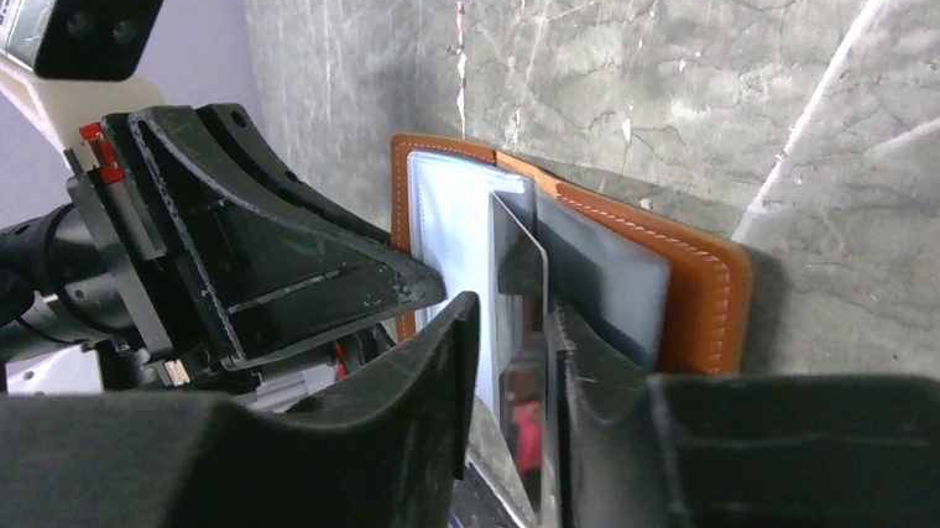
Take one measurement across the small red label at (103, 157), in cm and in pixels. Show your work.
Real size ~ 2.1 cm
Edges: (88, 125), (115, 182)
Size in pixels = sqrt((115 - 88)**2 + (182 - 125)**2) = 63 px
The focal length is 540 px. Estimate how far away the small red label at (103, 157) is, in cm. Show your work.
Depth = focal length * real size / size in pixels = 540 * 2.1 / 63 = 18.0 cm
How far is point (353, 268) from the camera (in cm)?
20.5
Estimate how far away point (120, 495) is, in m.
0.031
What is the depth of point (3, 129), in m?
0.502
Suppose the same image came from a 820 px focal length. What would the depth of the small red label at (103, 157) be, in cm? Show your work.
Depth = focal length * real size / size in pixels = 820 * 2.1 / 63 = 27.3 cm
